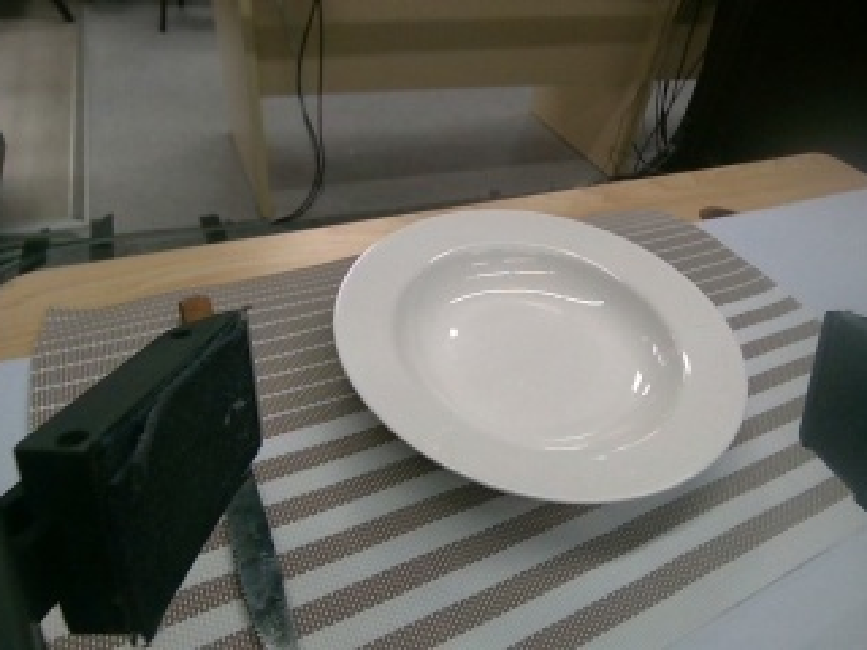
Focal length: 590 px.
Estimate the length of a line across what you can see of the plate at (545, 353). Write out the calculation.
Actual size ≈ 20.4 cm
Edges: (334, 304), (744, 407)
Apparent size = √((744 − 334)² + (407 − 304)²) = 423 px
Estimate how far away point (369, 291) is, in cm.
30.8
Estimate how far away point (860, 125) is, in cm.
103.6
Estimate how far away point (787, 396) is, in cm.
33.9
